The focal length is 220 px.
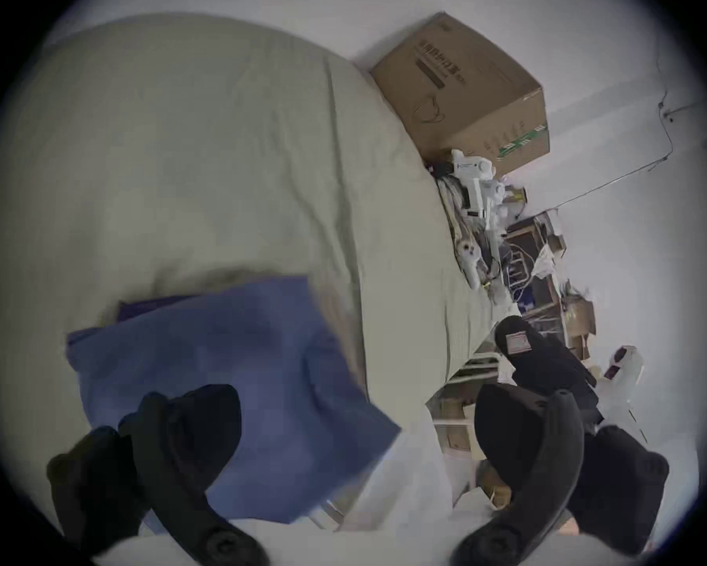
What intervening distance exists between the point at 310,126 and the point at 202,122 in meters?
0.19

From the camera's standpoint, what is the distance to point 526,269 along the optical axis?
1.97 metres

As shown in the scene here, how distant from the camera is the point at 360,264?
29.8cm

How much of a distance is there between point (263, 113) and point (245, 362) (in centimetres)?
34.9

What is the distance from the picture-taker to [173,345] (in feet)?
0.42

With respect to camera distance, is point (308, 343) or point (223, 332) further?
point (308, 343)

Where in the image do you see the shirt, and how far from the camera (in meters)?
(225, 348), 0.157 meters

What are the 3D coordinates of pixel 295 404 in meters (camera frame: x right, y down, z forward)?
(-0.055, 0.115, 0.188)

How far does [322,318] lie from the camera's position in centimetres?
22.6

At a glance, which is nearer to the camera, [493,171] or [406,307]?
[406,307]

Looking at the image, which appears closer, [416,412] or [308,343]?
[308,343]

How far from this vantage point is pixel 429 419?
1.011 ft

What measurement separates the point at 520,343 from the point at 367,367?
0.564ft

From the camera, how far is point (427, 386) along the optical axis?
323mm

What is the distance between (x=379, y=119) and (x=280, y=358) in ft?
2.17

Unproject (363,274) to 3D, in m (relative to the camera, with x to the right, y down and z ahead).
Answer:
(0.013, -0.011, 0.297)

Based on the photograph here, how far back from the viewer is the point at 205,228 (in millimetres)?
182

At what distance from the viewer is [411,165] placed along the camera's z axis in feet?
1.81
